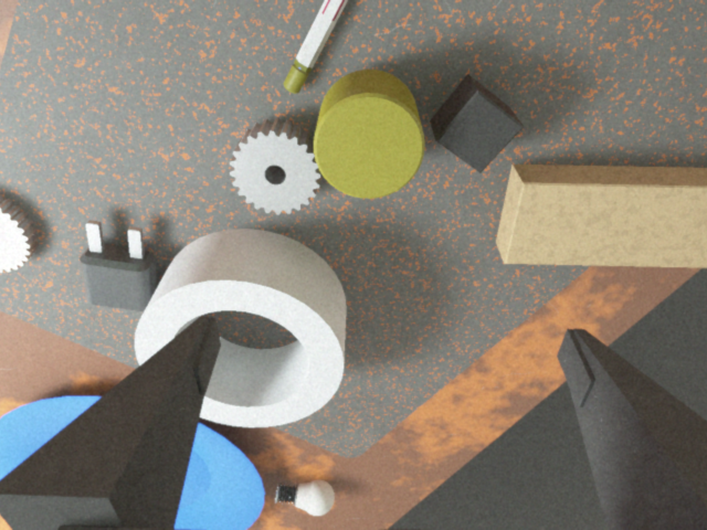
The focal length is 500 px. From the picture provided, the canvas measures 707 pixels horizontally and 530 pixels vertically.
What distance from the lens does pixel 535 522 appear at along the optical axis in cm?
221.8

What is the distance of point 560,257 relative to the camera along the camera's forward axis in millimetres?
262

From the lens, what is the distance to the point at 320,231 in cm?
28.2

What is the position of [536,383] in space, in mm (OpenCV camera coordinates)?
(128, 83, 353)

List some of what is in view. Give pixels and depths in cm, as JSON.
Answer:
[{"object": "cube", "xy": [474, 124], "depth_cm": 21.7}, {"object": "plug", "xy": [118, 271], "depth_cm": 27.6}, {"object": "bulb", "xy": [308, 496], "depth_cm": 40.9}, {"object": "cylinder", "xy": [369, 135], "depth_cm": 20.9}, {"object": "box", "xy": [619, 215], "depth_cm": 24.7}, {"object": "gear", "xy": [273, 180], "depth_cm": 24.9}]

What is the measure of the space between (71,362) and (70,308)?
53mm

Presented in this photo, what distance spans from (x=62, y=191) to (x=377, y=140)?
7.01 inches

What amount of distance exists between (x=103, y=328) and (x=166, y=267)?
7.3cm

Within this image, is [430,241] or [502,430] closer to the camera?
[430,241]

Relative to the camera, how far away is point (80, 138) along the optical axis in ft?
0.829

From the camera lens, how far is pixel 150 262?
284 millimetres

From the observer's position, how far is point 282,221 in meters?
0.279

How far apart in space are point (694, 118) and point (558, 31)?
0.083 meters

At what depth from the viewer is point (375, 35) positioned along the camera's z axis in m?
0.222

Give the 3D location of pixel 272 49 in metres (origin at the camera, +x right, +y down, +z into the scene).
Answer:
(-0.037, -0.097, 0.226)

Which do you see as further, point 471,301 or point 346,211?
point 471,301

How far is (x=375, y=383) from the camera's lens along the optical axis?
13.97 inches

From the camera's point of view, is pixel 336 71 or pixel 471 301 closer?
pixel 336 71
